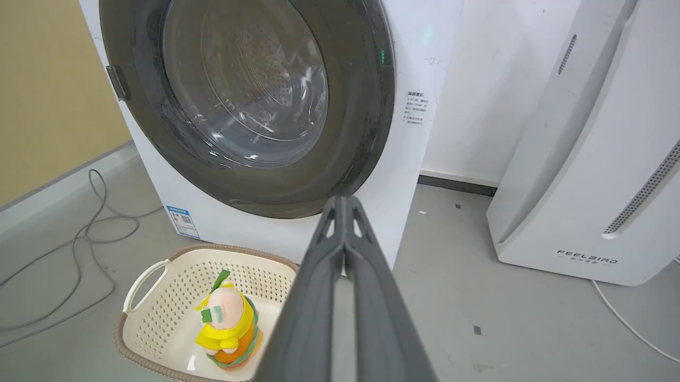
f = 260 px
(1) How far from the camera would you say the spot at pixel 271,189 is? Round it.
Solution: 19 inches.
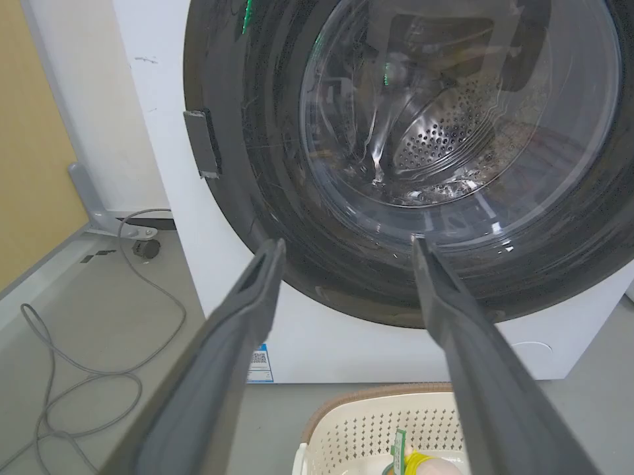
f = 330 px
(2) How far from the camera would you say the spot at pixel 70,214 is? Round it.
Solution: 36 inches.
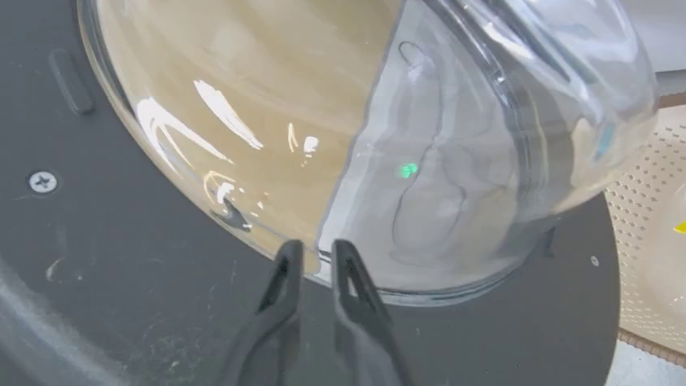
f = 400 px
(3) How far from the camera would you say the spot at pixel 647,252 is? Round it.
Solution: 20 inches.
